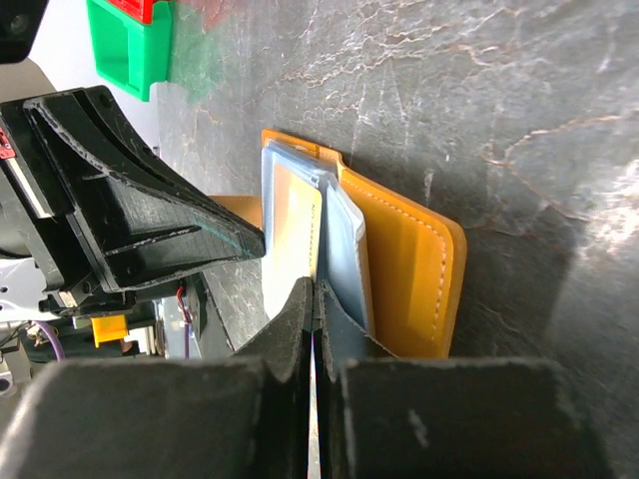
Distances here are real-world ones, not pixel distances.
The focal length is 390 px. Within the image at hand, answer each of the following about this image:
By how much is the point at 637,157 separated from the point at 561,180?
0.045 feet

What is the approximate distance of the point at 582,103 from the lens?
75 mm

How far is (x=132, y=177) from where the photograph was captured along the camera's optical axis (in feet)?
0.61

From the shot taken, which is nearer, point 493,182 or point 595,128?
point 595,128

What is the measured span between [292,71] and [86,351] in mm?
1212

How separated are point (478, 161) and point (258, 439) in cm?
8.6

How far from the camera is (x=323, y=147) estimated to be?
0.541 feet

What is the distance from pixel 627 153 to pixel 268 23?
0.18 metres

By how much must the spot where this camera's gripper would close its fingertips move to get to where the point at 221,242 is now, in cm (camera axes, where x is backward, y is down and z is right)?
(-5.6, -1.7, -4.9)

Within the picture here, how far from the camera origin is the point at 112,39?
0.49m

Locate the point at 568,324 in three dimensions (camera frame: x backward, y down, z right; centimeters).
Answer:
(-8.3, 1.8, 5.4)

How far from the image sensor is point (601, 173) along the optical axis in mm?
74

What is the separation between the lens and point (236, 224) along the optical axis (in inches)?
7.99

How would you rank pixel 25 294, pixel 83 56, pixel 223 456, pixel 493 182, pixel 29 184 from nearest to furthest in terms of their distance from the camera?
1. pixel 223 456
2. pixel 493 182
3. pixel 29 184
4. pixel 25 294
5. pixel 83 56

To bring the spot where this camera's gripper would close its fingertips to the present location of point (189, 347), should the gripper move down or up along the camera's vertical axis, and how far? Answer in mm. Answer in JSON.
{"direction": "down", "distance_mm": 137}

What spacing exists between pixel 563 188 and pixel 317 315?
6.5 cm

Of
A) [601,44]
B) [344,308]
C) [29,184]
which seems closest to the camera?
[601,44]

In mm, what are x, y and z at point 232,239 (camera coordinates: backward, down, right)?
(-205, -1, -45)

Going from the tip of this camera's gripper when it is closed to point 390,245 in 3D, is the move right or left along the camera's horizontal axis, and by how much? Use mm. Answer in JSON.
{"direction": "right", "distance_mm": 24}

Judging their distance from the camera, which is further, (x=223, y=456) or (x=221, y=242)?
(x=221, y=242)

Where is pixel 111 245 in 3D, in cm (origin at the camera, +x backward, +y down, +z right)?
(-19.8, 0.3, -10.5)

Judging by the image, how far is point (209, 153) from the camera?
345 millimetres

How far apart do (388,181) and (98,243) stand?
0.15 m

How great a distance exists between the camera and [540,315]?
0.09 metres

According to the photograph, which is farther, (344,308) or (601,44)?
(344,308)

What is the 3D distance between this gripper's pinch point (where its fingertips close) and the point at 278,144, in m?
0.07

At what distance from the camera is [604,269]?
0.248 ft
